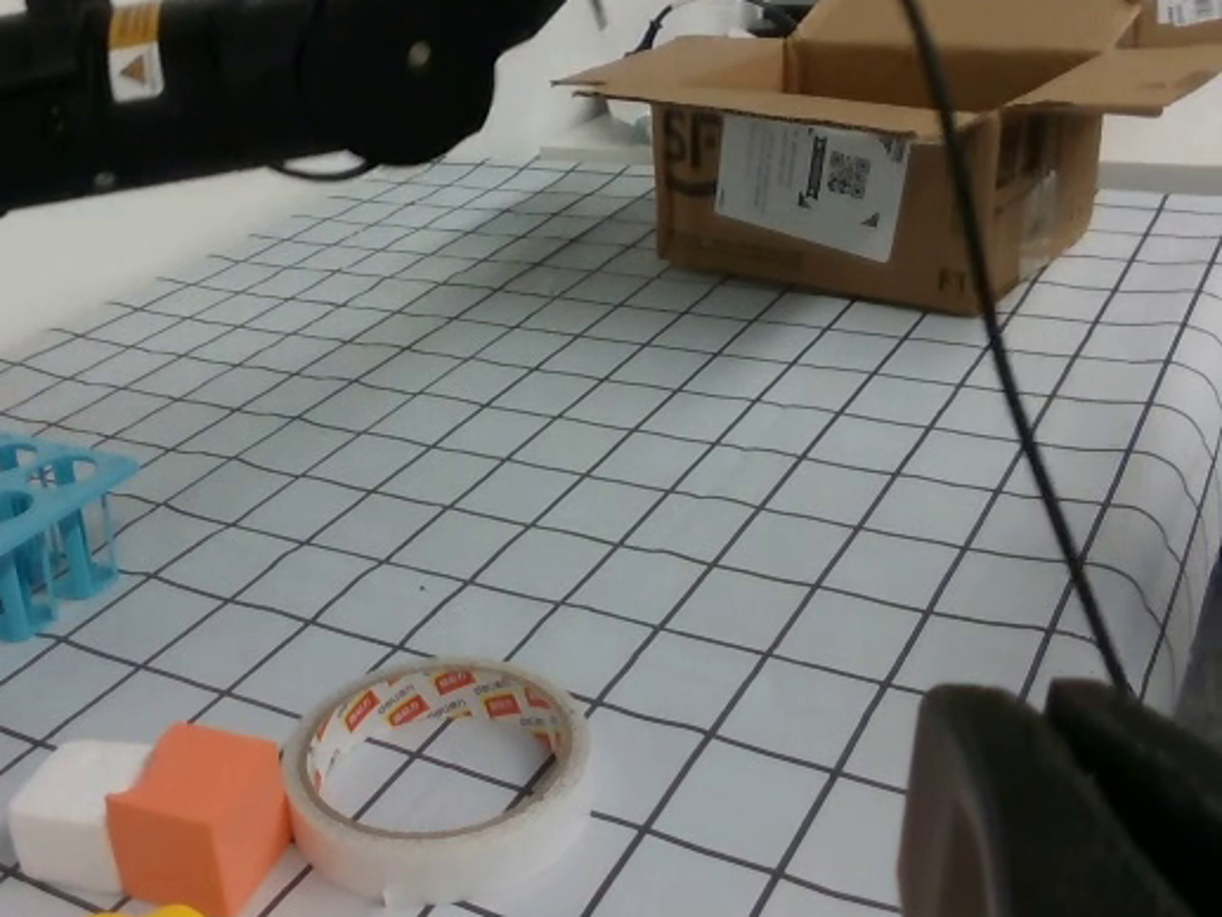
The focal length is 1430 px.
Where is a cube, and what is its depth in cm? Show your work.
Position in the image: (199, 828)
Edge pixels: (109, 803), (289, 839)
Apparent size = √((289 − 109)² + (839 − 803)²) = 184 px
True size ≈ 5.3 cm
Depth = focal length × true size ÷ apparent size = 1430 × 5.3 ÷ 184 = 41.2 cm
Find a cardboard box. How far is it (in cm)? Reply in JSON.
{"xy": [800, 150], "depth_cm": 76.4}
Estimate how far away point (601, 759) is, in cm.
44.0
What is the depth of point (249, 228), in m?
1.045
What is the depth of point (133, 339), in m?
0.846
